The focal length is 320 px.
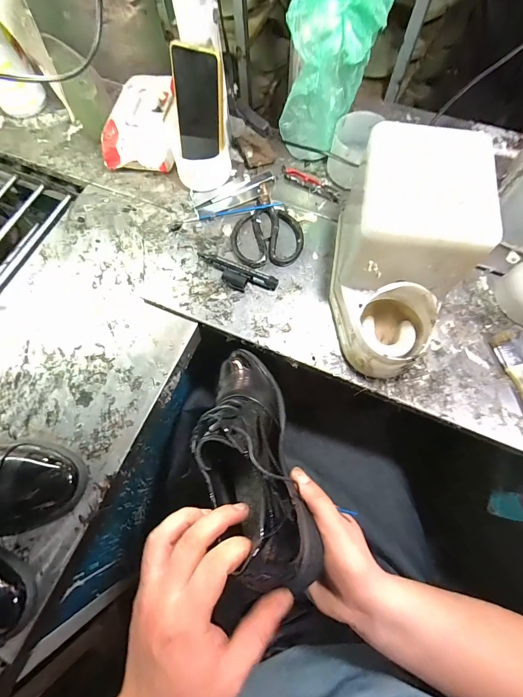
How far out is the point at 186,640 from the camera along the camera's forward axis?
203 mm

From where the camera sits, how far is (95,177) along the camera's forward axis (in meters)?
0.55

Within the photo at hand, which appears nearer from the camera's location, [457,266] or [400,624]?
[400,624]

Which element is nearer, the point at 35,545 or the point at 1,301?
the point at 35,545

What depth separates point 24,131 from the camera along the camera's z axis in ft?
1.96

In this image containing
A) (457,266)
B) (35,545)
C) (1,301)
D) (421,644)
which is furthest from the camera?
(1,301)

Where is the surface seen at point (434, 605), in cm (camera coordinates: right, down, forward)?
(15.2, 22.5, 27.8)

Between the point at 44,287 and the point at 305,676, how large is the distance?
0.58 meters

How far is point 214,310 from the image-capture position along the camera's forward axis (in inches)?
17.80

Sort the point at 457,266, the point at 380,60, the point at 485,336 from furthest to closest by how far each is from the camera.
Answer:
the point at 380,60, the point at 485,336, the point at 457,266

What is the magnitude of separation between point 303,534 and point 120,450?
250mm

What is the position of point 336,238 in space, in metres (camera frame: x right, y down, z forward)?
(0.113, -0.166, 0.477)

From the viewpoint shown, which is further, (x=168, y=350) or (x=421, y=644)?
(x=168, y=350)

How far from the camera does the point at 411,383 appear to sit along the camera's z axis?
16.36 inches

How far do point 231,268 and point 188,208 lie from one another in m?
0.15

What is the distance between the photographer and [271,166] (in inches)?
21.45

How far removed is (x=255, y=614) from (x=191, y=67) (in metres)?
0.60

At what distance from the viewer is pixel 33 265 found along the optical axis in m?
0.50

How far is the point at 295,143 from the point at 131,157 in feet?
0.88

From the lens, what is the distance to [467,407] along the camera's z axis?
0.41m

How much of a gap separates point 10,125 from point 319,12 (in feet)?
1.94

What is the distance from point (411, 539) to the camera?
0.50 metres

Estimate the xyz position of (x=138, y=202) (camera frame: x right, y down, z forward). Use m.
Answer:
(-0.207, -0.244, 0.532)
